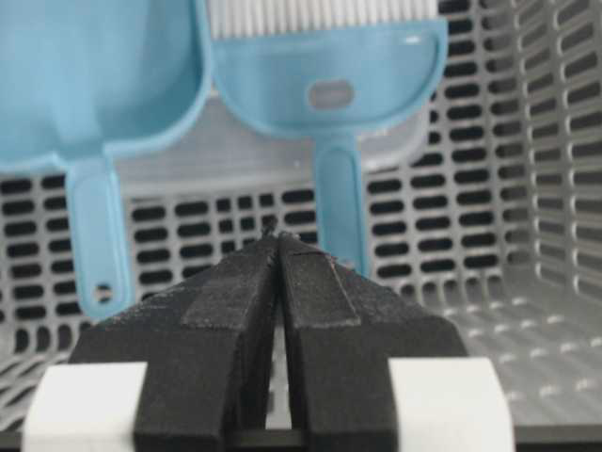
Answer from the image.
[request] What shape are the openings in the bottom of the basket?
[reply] They are small elongated slots with rounded ends.
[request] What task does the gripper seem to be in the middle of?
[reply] It seems to be reaching into a basket to pick up or put down cleaning tools.
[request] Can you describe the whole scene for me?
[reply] A dark gripper with two fingers points into a grey plastic basket with slotted holes. Inside lie a light blue brush with pale bristles and a light blue dustpan-like scoop, both with their handles toward the gripper.
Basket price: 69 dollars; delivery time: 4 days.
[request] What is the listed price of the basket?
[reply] The basket is listed at 69 dollars.
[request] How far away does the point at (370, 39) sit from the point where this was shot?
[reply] Approximately 12.4 in
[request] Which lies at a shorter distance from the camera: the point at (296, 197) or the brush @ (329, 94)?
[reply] The brush @ (329, 94)
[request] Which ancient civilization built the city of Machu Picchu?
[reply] The Inca
